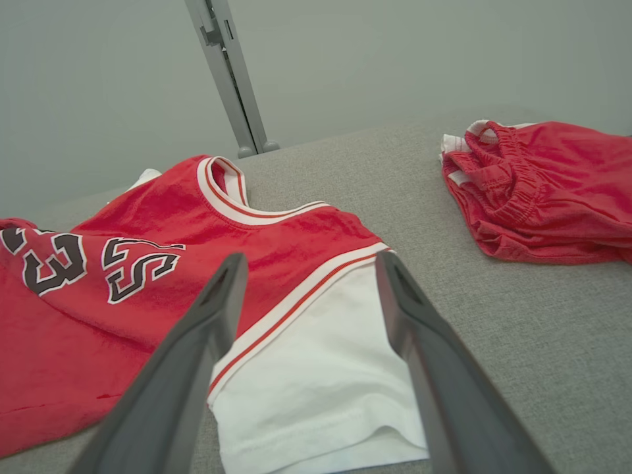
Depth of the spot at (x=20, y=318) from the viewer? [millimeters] 252 millimeters
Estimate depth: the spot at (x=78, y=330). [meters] 0.236 meters
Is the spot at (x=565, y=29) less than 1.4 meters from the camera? Yes
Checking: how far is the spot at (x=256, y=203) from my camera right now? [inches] 13.7 inches
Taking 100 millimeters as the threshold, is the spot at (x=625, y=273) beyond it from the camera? Yes
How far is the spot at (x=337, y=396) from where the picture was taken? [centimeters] 18.6 centimeters
